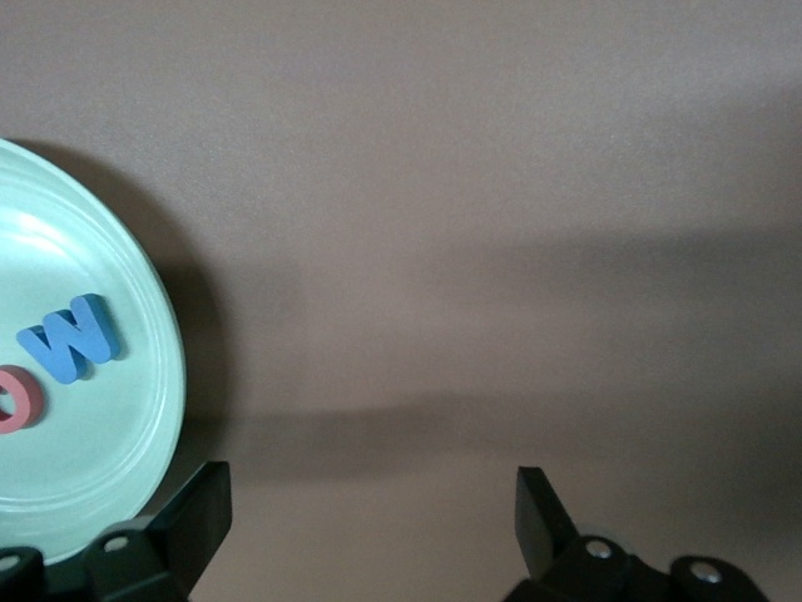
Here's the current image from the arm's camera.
To make the centring error on the blue letter worse, should the camera be rotated left or right? Answer: right
To keep clear of the blue letter, should the operator jog the gripper to the right or left, as seen in the camera image? Answer: right
